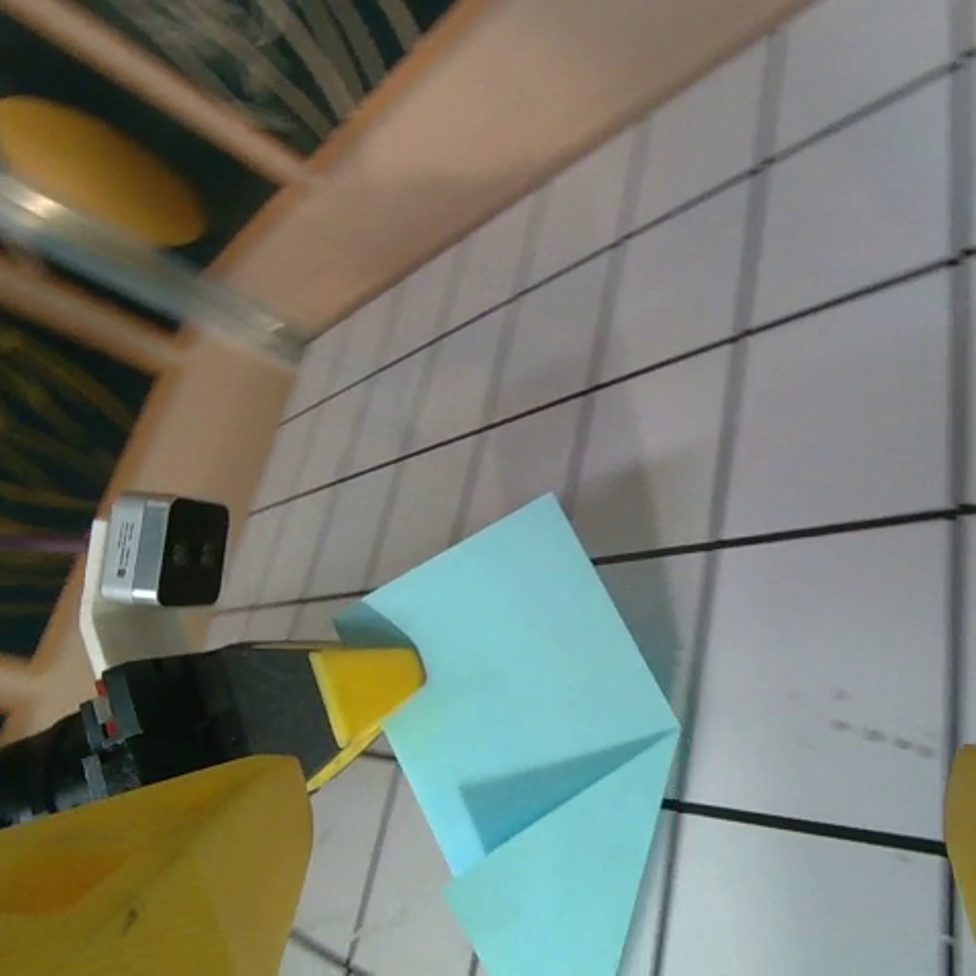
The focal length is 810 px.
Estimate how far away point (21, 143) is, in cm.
70.8
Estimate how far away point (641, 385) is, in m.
0.400
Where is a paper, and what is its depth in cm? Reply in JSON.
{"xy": [535, 741], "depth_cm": 28.6}
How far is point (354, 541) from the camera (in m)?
0.578
